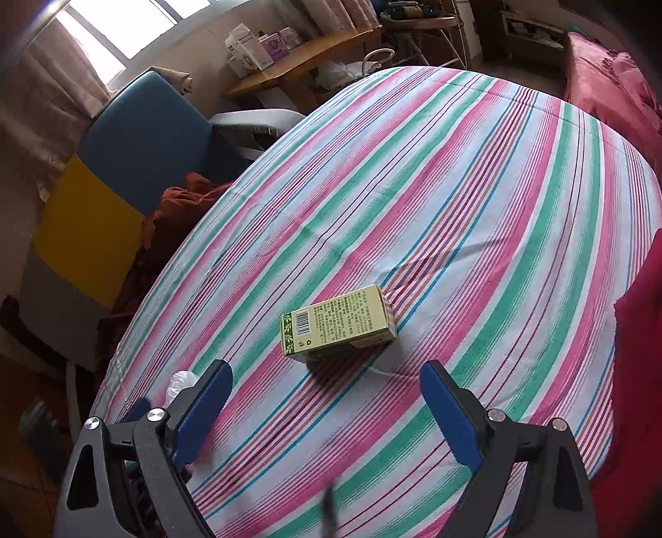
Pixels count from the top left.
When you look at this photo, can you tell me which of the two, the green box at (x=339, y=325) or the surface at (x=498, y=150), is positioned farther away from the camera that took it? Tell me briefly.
The surface at (x=498, y=150), it's more distant.
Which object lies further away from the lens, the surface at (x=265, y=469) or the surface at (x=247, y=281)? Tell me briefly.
Farther: the surface at (x=247, y=281)
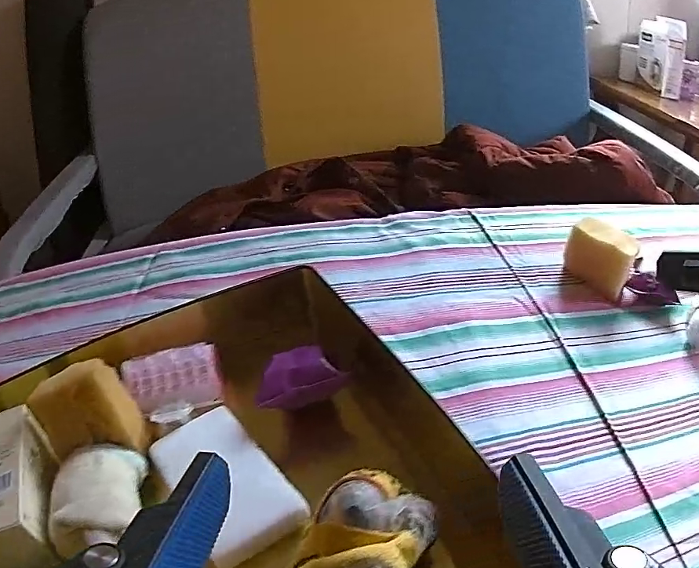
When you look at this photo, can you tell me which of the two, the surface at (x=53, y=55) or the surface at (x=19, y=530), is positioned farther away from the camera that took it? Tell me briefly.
The surface at (x=53, y=55), it's more distant.
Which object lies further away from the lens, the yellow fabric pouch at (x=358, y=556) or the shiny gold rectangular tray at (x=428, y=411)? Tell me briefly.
Farther: the shiny gold rectangular tray
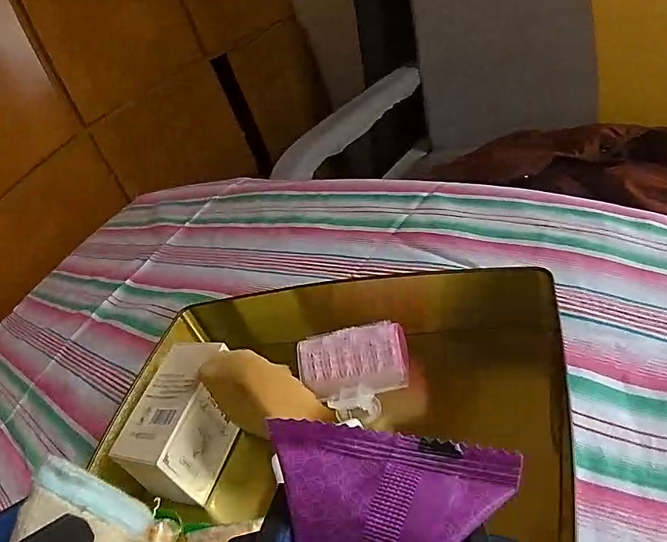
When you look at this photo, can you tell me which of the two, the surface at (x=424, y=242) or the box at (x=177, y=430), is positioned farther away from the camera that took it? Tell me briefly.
The surface at (x=424, y=242), it's more distant.
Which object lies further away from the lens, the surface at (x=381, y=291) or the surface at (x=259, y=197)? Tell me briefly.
Farther: the surface at (x=259, y=197)
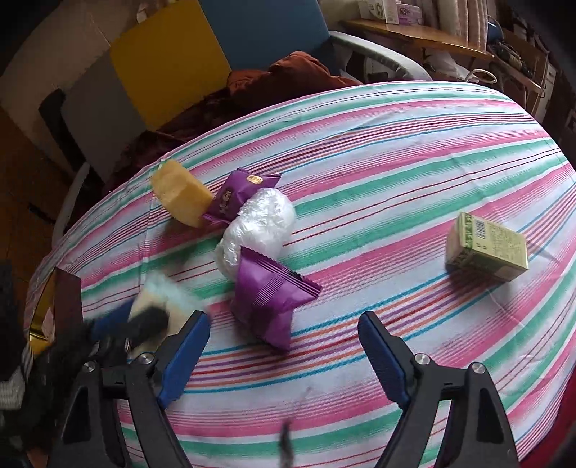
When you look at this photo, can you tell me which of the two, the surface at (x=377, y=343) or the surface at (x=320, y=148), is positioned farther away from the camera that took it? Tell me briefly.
The surface at (x=320, y=148), it's more distant.
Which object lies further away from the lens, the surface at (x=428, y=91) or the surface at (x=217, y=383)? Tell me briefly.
Farther: the surface at (x=428, y=91)
